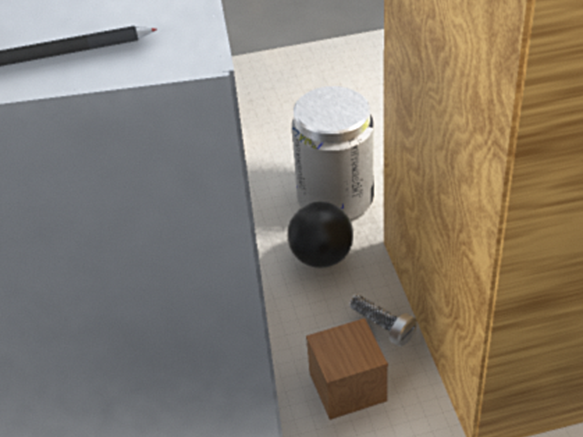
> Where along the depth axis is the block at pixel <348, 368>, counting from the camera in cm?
Looks like 82.0 centimetres.
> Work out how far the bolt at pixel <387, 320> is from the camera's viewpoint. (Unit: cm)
Looks like 90.1 centimetres.
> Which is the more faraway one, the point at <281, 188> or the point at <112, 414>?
Probably the point at <281, 188>.
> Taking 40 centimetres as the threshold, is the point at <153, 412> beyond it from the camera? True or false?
True
